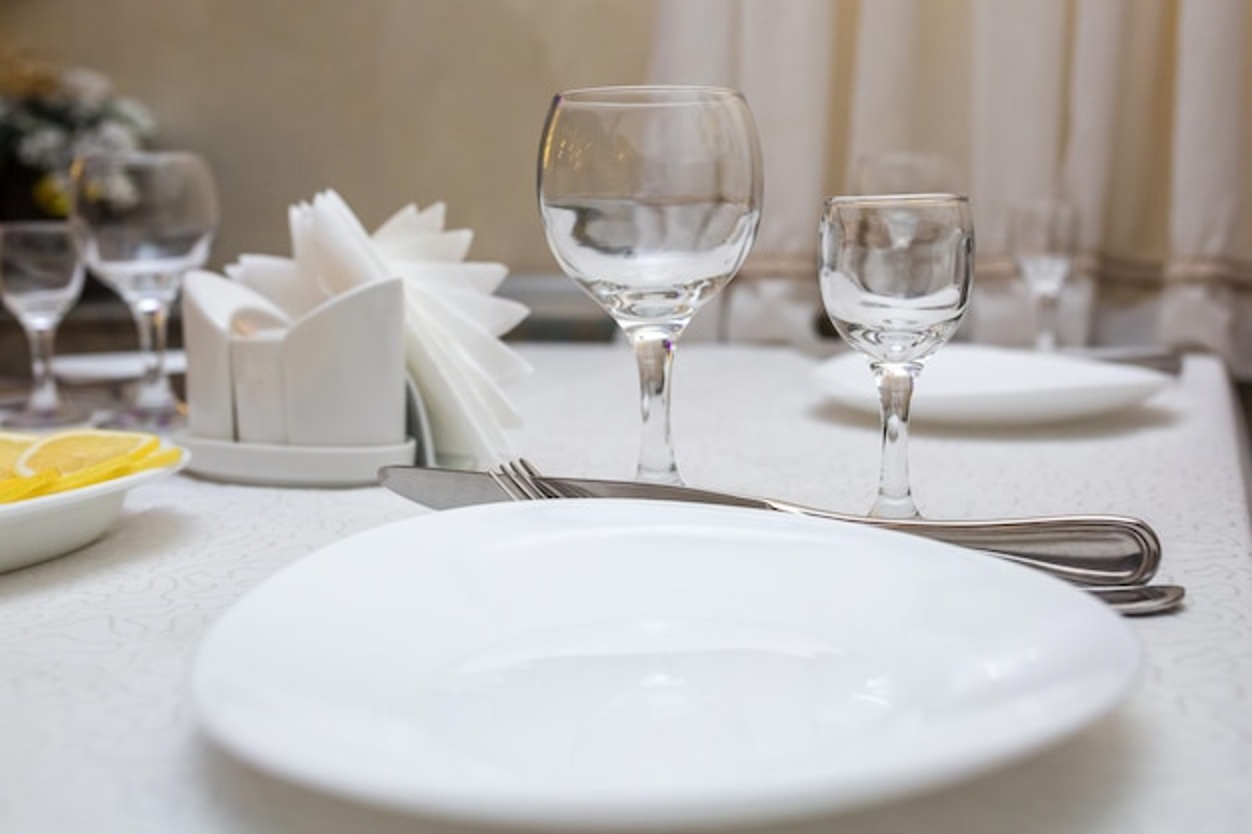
the empty wine glass at (651, 219) maximum length: 0.16 m
the small liqueur glass at (897, 303) estimated length: 0.13 m
the empty wine glass at (651, 219) physical width: 0.09 m
the empty wine glass at (651, 219) camera depth: 0.80 m
the small liqueur glass at (897, 303) grasp width: 0.06 m
